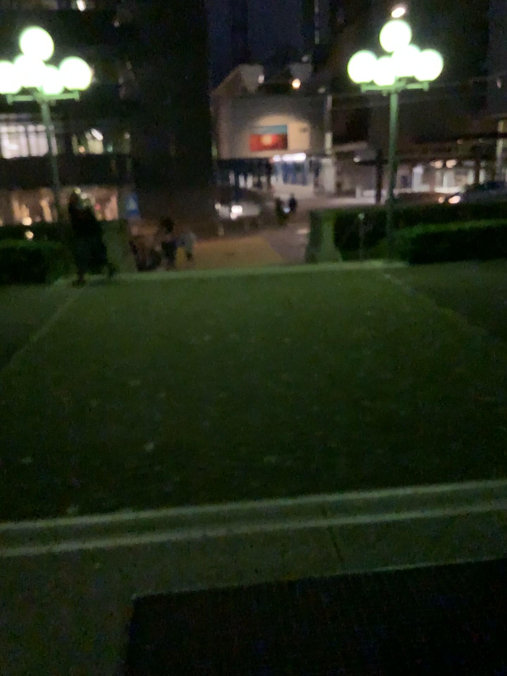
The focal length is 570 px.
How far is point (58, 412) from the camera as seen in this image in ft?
15.5

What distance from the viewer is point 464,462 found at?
366cm

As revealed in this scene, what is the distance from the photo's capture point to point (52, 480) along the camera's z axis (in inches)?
145

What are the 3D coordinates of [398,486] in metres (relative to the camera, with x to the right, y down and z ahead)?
(0.87, 0.92, 3.41)

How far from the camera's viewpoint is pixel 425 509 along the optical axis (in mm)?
2572

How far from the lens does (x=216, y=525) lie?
2496mm

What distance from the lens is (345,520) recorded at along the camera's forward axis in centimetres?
251

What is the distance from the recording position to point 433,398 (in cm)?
472

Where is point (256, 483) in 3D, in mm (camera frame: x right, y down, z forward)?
(24, 952, 3572)

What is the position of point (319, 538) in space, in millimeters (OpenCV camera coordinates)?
(278, 863, 2375)

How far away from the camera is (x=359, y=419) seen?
4.41 m

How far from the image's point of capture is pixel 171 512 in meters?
2.66

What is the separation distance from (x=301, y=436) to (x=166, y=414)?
1.15 m

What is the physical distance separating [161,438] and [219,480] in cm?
79
